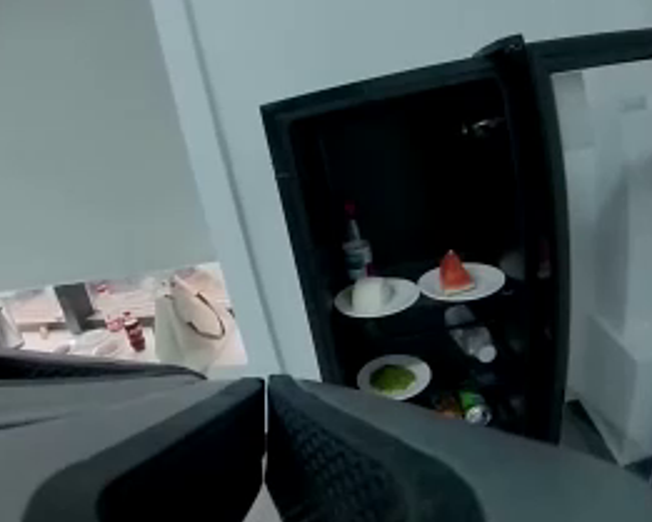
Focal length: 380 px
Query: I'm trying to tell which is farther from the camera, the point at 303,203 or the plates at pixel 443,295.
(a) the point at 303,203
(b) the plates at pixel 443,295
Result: (b) the plates at pixel 443,295
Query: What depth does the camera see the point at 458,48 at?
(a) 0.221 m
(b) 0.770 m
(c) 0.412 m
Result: (b) 0.770 m
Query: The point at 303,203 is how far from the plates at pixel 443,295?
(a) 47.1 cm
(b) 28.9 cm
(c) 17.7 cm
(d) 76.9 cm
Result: (b) 28.9 cm
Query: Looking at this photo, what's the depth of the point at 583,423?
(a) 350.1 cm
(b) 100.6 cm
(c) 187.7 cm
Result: (b) 100.6 cm
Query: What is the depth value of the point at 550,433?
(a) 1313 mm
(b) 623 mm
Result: (b) 623 mm
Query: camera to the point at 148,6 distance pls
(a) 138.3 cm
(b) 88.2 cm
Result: (b) 88.2 cm
